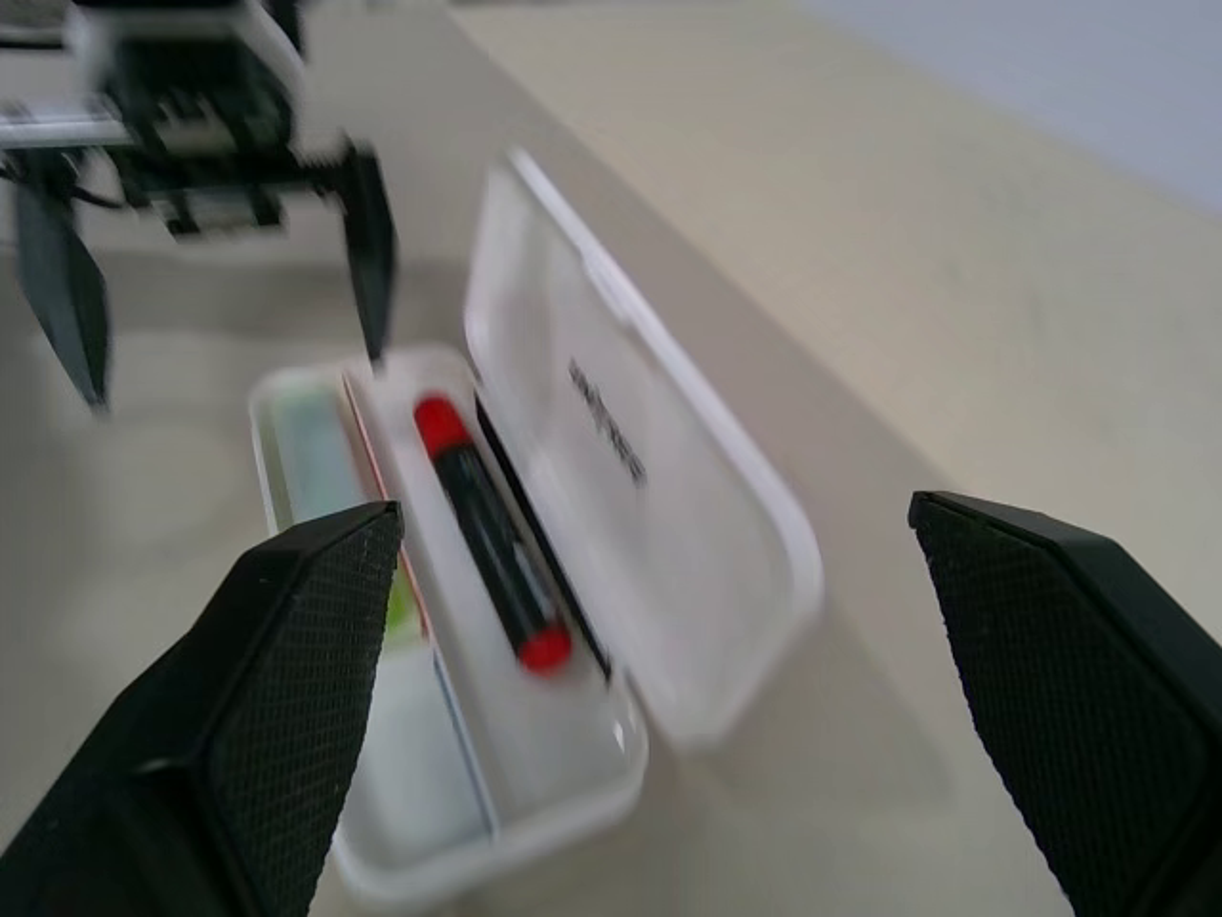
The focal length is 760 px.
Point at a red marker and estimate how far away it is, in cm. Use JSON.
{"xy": [524, 606], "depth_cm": 24.1}
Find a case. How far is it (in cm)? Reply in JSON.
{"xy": [684, 549], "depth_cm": 19.7}
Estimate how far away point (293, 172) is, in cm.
24.0
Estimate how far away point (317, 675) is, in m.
0.072
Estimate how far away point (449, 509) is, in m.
0.278
